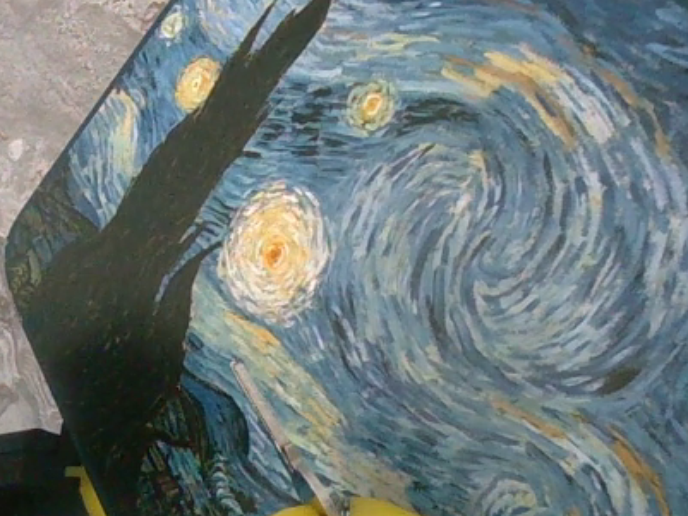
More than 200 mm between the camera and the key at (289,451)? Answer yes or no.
No

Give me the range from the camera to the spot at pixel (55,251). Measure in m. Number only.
0.149

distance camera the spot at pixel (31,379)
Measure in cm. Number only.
26.1

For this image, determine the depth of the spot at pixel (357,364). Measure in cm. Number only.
10.5

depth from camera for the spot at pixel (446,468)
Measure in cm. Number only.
9.5

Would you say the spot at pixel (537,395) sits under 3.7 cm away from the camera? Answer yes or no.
No

